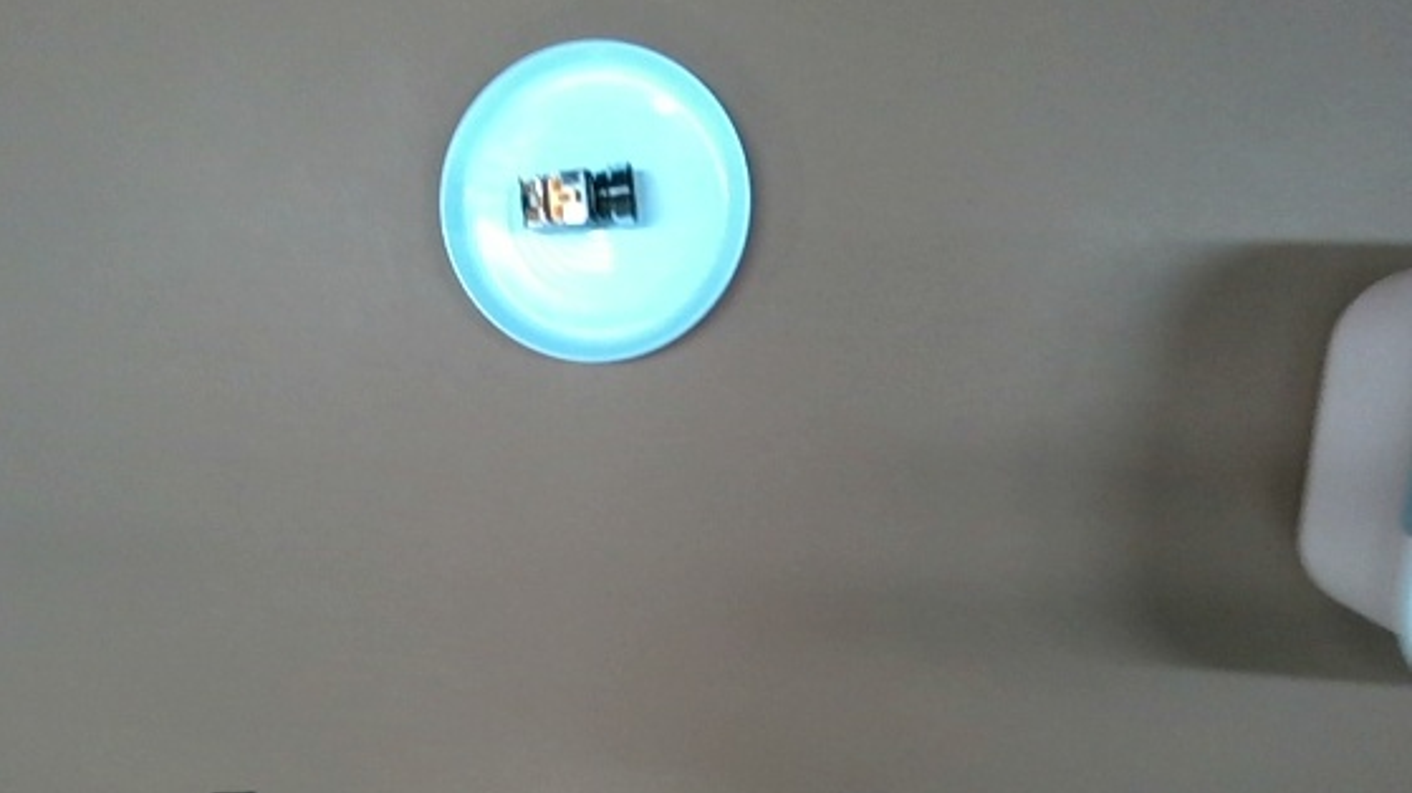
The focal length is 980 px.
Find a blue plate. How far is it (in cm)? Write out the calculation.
Pixel: (584, 104)
Edge pixels: (594, 41), (594, 359)
Size in the image = 359 - 41 = 318 px
Actual size: about 18.5 cm
Distance = focal length * actual size / size in the image = 980 * 18.5 / 318 = 57.0 cm
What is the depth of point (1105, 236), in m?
0.57
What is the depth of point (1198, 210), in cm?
56.1
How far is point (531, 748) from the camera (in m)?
0.66
